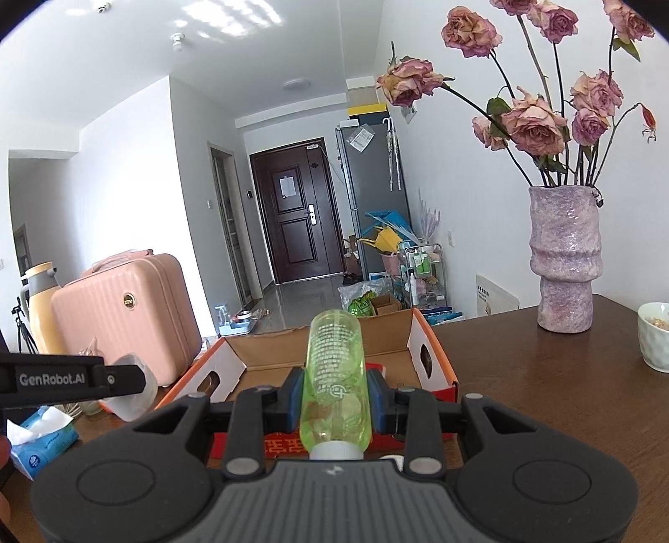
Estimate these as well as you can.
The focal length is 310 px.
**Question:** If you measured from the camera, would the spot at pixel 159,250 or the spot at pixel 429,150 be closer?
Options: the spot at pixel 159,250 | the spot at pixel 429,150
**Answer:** the spot at pixel 429,150

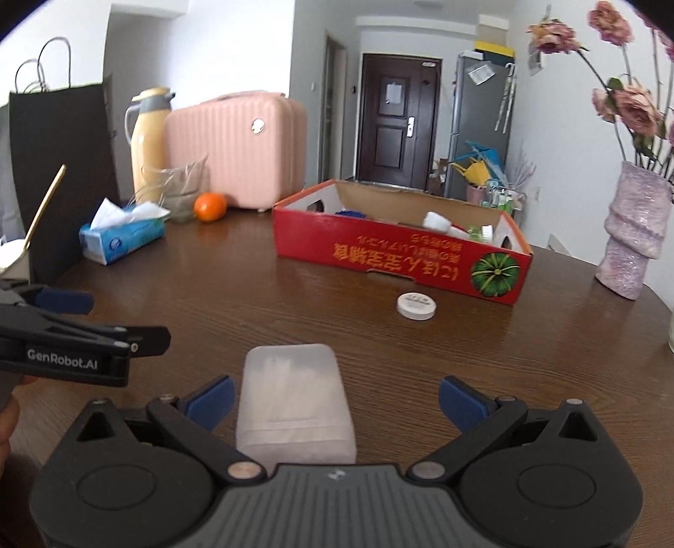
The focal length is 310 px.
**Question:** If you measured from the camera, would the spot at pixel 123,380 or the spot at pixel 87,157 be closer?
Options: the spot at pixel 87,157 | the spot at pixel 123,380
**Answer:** the spot at pixel 123,380

